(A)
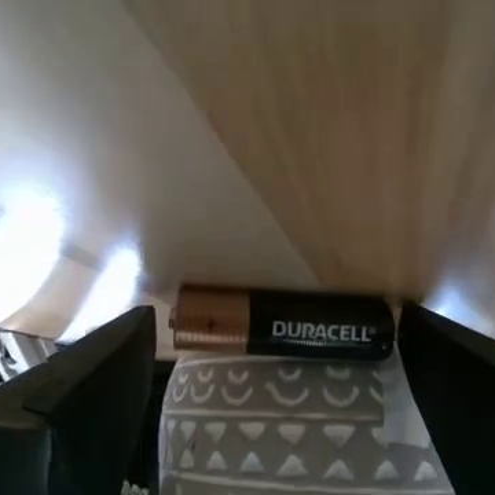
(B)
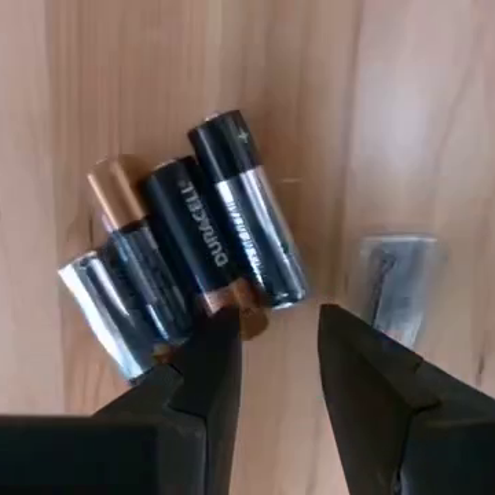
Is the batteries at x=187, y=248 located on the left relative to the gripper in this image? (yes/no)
Yes.

